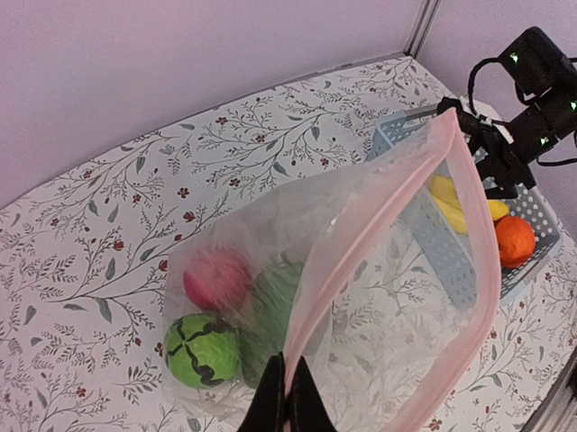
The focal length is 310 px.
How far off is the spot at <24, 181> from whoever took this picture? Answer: ~37.9 cm
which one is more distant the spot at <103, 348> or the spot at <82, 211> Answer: The spot at <82, 211>
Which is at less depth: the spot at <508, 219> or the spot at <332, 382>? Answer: The spot at <332, 382>
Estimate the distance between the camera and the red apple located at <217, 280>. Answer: ~30.2 cm
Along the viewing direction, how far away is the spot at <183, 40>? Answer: ~37.8 cm
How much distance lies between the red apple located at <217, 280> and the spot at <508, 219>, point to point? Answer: ~41.0 cm
